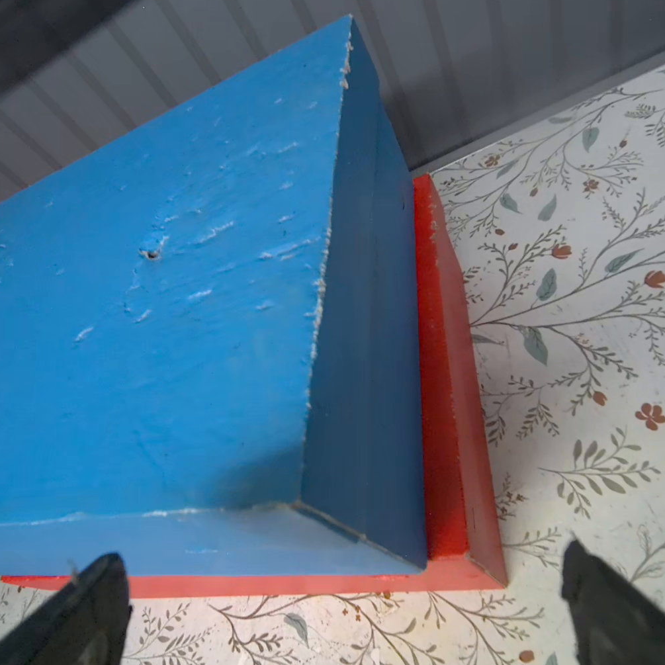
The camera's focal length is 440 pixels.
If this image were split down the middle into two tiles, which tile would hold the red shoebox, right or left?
Right
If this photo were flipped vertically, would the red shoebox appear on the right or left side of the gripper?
Right
